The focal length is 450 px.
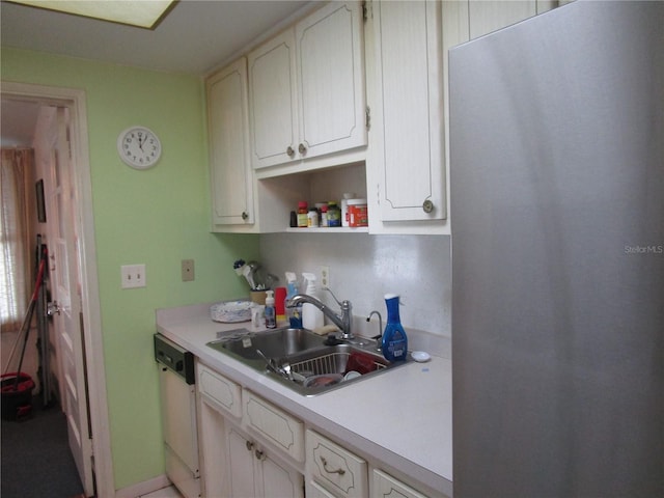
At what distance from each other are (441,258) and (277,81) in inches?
38.3

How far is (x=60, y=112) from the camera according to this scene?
2.21m

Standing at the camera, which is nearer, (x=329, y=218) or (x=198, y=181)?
(x=329, y=218)

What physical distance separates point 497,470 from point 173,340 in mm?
1757

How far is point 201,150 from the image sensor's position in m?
2.45

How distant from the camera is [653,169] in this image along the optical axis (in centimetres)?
51

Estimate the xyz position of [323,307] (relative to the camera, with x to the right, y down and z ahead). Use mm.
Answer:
(-37, 248, 1916)

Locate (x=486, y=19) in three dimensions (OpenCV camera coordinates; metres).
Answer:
(0.37, -0.55, 1.07)

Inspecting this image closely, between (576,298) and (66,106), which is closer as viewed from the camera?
(576,298)

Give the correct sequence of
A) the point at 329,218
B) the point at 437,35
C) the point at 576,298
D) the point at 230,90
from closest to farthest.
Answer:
the point at 576,298 < the point at 437,35 < the point at 329,218 < the point at 230,90

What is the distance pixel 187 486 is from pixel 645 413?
6.93 ft

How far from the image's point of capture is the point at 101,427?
7.20ft

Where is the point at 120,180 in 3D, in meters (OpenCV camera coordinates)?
(-1.03, -0.34, 2.21)

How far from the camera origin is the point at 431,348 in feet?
5.41

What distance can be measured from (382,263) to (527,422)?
1231mm

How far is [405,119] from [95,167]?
157 cm

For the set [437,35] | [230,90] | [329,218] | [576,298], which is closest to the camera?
[576,298]

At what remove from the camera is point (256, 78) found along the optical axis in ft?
6.48

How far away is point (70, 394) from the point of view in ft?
8.68

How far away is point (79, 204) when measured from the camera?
2.12 metres

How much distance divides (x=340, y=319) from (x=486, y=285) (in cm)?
130

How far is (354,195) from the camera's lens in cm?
184
